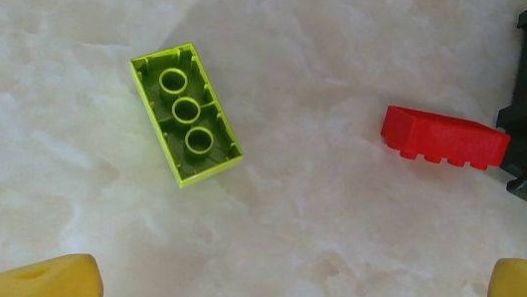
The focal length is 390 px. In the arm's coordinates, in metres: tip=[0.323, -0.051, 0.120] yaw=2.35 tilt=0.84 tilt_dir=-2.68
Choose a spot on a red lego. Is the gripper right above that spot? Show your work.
Red lego: pixel (460, 141)
Spot straight below the gripper: (220, 272)
Gap right in the picture ~ 0.120 m
Gap up in the picture ~ 0.069 m
Picture right, in the arm's axes = (cos(yaw), sin(yaw)) = (cos(2.35), sin(2.35)) = (-0.703, 0.711)
Picture up, in the arm's axes = (-sin(yaw), cos(yaw)) = (-0.711, -0.703)
Move = gap right * picture right + gap up * picture up = 0.120 * (-0.703, 0.711) + 0.069 * (-0.711, -0.703) = (-0.133, 0.037) m
New position = tip + move = (0.323, -0.051) + (-0.133, 0.037) = (0.190, -0.014) m
Length of the move = sqrt((-0.133)**2 + 0.037**2) = 0.138 m
Lined up (within 0.02 m)? 0.138 >= 0.02, so no
